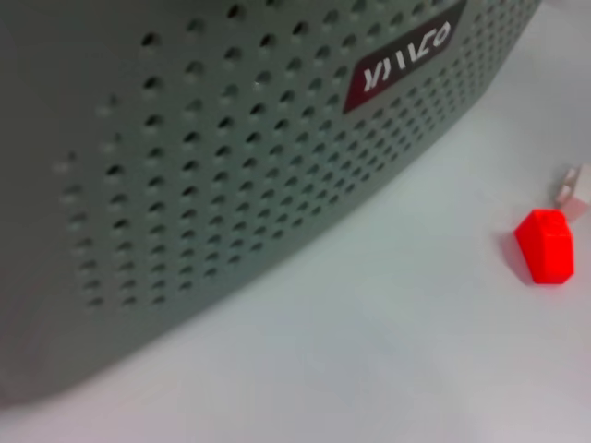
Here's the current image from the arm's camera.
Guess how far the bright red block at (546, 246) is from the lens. 27.0 centimeters
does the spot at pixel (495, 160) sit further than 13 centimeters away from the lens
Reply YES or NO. YES
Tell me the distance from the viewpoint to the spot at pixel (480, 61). 26.2 centimeters
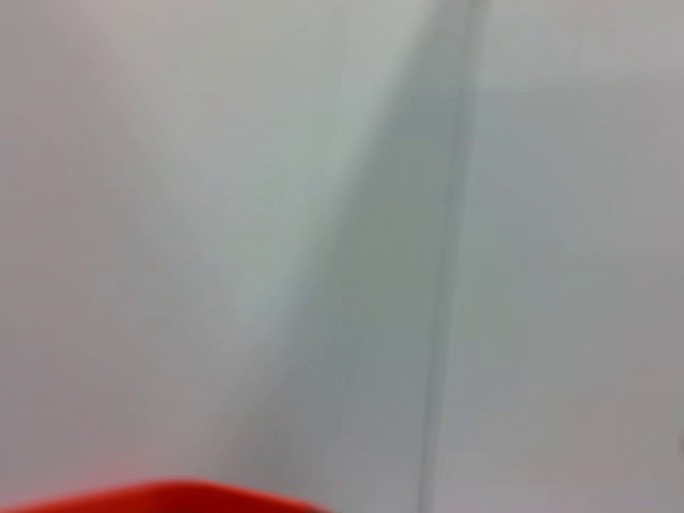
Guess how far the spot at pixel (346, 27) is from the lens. 60.5 centimeters
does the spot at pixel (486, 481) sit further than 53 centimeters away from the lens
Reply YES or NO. YES
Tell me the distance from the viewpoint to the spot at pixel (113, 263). 42.5 centimeters
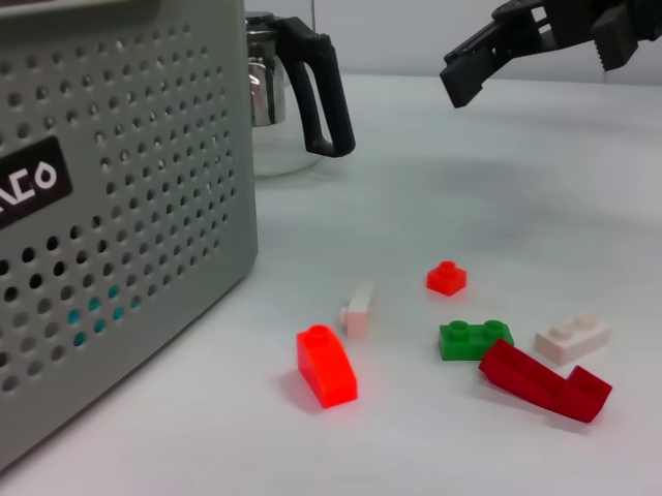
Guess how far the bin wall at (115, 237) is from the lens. 25.4 centimeters
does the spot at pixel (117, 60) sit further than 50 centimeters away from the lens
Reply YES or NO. NO
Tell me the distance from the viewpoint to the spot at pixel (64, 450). 24.9 centimeters
